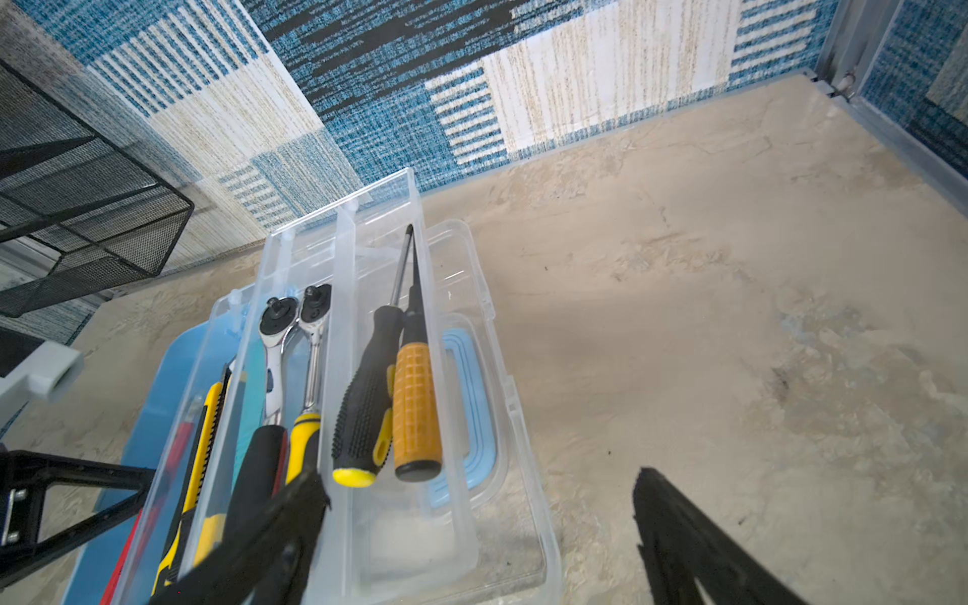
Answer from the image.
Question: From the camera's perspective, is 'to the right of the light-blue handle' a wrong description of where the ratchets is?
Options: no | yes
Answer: yes

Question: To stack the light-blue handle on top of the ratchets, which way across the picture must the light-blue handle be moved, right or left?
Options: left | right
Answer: left

